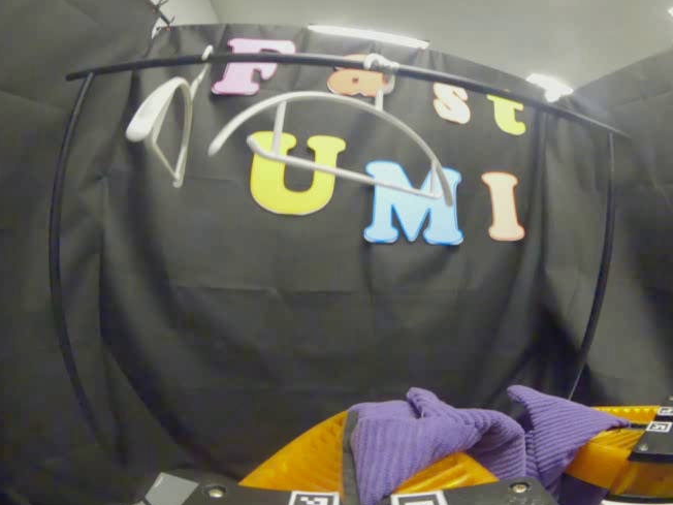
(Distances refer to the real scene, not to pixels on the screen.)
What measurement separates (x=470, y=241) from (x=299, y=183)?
0.616 metres

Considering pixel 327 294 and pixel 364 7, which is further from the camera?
pixel 364 7

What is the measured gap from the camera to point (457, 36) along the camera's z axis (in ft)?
7.004

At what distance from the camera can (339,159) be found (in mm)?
1101

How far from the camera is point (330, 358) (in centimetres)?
99.0

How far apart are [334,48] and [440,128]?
0.581 metres

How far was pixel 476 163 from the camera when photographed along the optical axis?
106.5 centimetres

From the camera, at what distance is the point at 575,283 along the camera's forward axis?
37.83 inches

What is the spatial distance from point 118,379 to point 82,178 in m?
0.754

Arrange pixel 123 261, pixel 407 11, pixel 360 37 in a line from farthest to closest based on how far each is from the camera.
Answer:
pixel 407 11, pixel 360 37, pixel 123 261

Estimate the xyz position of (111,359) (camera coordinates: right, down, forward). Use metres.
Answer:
(-0.769, 0.417, 0.877)

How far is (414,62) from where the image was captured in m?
1.110

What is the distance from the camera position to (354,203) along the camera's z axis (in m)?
1.047

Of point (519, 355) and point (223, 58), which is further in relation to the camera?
point (519, 355)

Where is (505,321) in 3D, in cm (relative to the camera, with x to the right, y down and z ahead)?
(60.1, 28.8, 105.1)

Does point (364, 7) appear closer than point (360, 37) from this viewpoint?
No

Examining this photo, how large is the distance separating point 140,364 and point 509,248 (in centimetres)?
137.2

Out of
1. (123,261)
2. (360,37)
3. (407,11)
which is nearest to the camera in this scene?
(123,261)

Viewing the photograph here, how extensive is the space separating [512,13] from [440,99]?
69.21 inches

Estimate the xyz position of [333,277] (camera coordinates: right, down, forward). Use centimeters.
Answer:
(-0.9, 8.7, 101.8)

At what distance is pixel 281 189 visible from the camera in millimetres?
1041

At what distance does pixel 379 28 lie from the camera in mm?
2278

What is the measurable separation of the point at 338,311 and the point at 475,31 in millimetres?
2749
